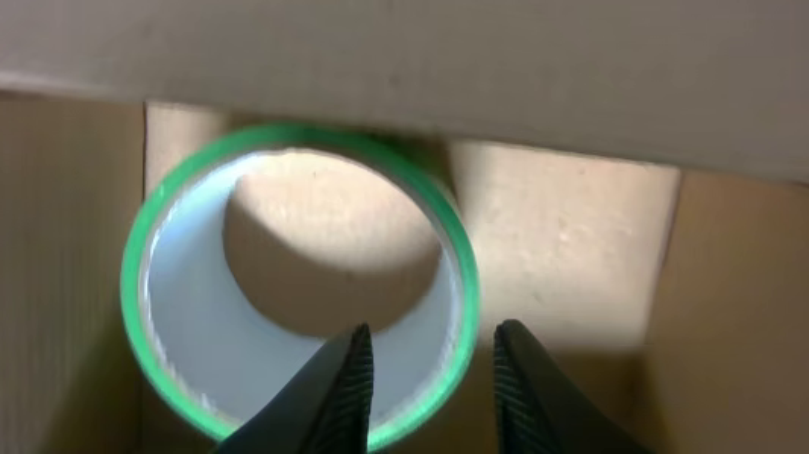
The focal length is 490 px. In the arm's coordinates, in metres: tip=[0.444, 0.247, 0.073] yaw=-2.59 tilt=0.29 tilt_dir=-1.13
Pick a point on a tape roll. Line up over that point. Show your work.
Tape roll: pixel (219, 357)
Spot straight below the gripper: (425, 246)
Gap right in the image: about -0.063 m
Gap up in the image: about -0.028 m
Image right, in the arm's axes = (cos(yaw), sin(yaw)) = (cos(-2.59), sin(-2.59)) = (-0.852, -0.524)
Image up, in the arm's axes = (-sin(yaw), cos(yaw)) = (0.524, -0.852)
Move = gap right * image right + gap up * image up = -0.063 * (-0.852, -0.524) + (-0.028) * (0.524, -0.852) = (0.039, 0.057) m
Goal = tip + move = (0.444, 0.247) + (0.039, 0.057) = (0.483, 0.304) m
Length of the move = sqrt(0.039^2 + 0.057^2) = 0.069 m
Lined up before the move (within 0.02 m)? 0.069 >= 0.02, so no
